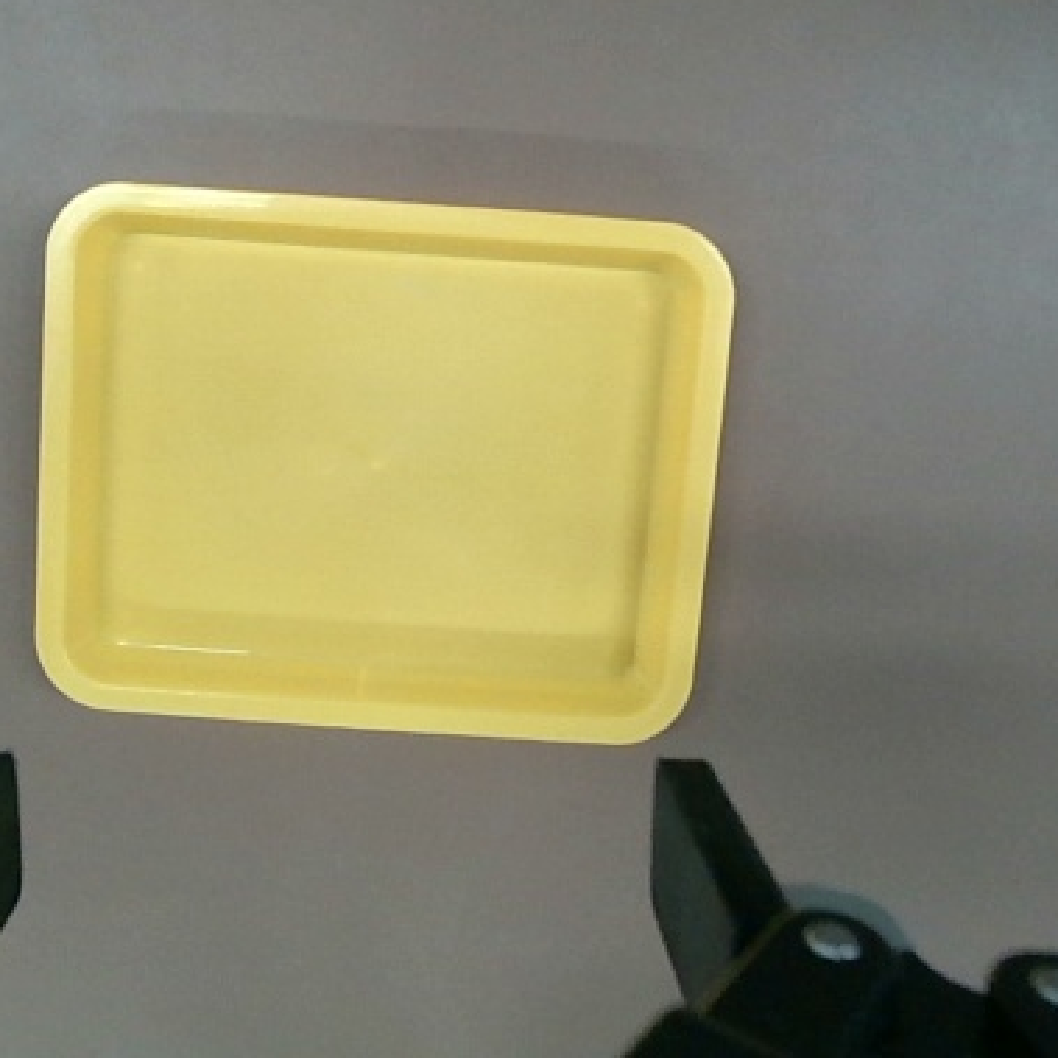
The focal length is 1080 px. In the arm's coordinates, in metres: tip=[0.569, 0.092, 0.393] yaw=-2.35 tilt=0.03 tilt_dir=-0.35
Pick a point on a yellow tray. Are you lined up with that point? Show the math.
Yellow tray: at (389, 462)
Where the gripper would land: (401, 438)
Offset right in the image ≈ -0.006 m
Offset up in the image ≈ -0.012 m
Image right, in the arm's axes = (cos(yaw), sin(yaw)) = (cos(-2.35), sin(-2.35)) = (-0.703, -0.711)
Image up, in the arm's axes = (-sin(yaw), cos(yaw)) = (0.711, -0.703)
Move = offset right · image right + offset up · image up = -0.006 · (-0.703, -0.711) + (-0.012) · (0.711, -0.703) = (-0.004, 0.013) m
Goal = tip + move = (0.569, 0.092) + (-0.004, 0.013) = (0.565, 0.105) m
Distance to move = √((-0.004)² + 0.013²) = 0.014 m
Lined up (within 0.02 m)? 0.014 < 0.02, so yes
